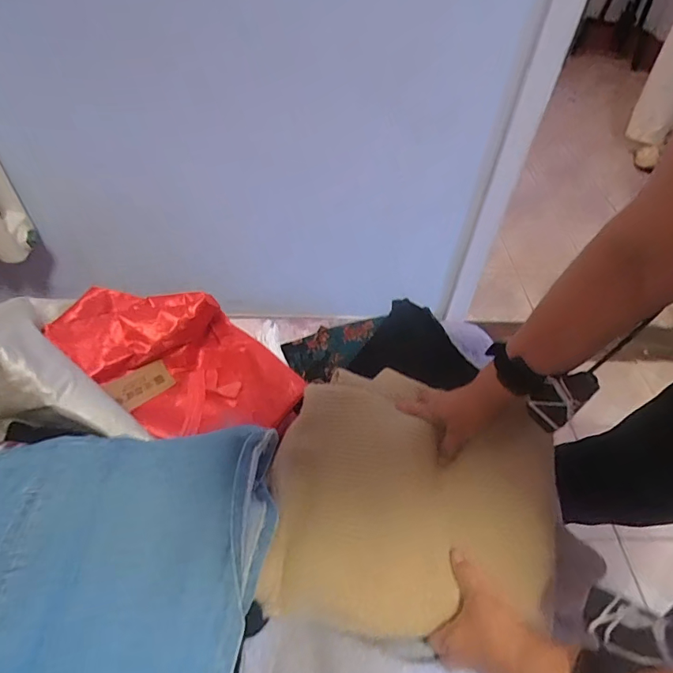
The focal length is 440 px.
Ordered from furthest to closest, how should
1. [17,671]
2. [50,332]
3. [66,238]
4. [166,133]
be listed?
[66,238] > [166,133] > [50,332] > [17,671]

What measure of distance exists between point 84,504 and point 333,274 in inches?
38.84

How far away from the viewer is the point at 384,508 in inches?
19.62

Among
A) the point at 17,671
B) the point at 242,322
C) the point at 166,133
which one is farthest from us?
the point at 242,322

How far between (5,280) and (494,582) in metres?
1.268

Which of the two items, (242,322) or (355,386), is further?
(242,322)

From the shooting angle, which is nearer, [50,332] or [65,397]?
[65,397]

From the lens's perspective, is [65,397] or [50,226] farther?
[50,226]

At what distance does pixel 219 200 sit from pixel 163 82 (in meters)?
0.394

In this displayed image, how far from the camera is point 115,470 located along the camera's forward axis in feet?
1.406

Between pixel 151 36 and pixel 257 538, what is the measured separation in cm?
49.5

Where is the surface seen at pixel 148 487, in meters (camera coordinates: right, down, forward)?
(-0.179, 0.144, 0.421)

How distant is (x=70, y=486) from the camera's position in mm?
411

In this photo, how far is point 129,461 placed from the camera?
0.439 meters

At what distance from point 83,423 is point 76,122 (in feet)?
1.471

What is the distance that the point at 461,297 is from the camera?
1037 millimetres

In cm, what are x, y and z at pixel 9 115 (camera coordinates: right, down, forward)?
(-49.4, -33.4, 66.6)

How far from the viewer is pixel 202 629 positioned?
0.383 meters

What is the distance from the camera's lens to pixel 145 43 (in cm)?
43.6

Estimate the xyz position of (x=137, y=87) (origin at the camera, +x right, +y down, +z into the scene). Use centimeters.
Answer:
(-24.7, -30.9, 54.6)

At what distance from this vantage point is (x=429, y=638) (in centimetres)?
43.9

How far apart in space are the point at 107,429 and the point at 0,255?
65.5 cm

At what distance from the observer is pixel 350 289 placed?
131.9 centimetres
